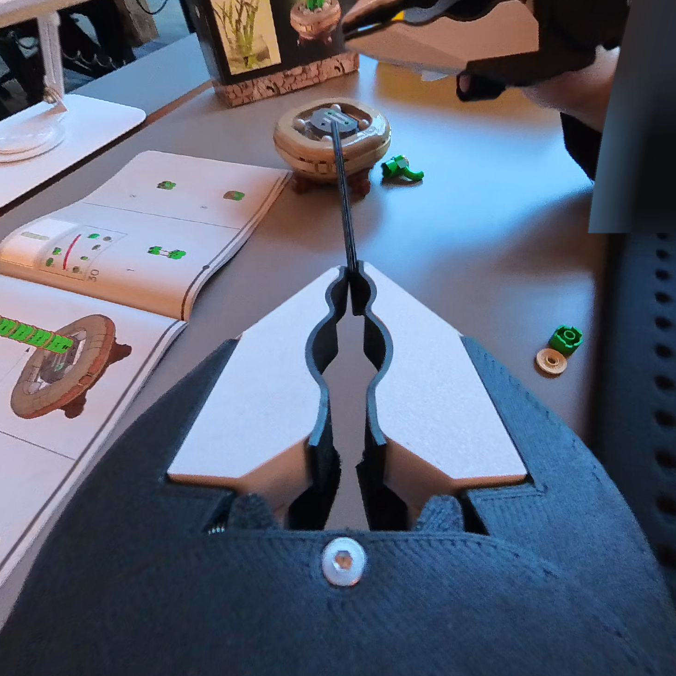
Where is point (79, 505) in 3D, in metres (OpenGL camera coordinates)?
(-0.042, -0.026, -0.066)

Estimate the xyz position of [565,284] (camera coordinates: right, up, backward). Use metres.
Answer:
(0.166, 0.040, -0.261)

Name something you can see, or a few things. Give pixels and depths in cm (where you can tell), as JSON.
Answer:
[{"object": "counter", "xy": [464, 242], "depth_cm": 29.2}, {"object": "pot", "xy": [331, 141]}, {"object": "thin black rod", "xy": [344, 203], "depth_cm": 15.7}, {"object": "open booklet", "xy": [141, 232], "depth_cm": 31.0}]

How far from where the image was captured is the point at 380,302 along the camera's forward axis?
10.8 centimetres

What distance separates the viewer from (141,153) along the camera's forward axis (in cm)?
39.8

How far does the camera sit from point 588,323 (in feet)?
0.79

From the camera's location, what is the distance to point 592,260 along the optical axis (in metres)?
0.27

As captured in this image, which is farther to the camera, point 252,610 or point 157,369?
point 157,369

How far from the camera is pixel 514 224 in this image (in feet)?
0.98

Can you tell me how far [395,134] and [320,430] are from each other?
1.327 ft

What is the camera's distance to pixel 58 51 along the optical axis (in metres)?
0.38

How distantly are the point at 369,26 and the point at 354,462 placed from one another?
229 mm

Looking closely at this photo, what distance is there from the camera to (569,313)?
24.7cm

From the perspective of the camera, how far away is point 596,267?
26.7 centimetres

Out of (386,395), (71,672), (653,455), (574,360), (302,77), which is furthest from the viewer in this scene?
(302,77)

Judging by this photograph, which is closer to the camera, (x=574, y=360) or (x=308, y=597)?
(x=308, y=597)

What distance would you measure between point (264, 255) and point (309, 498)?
0.605 ft
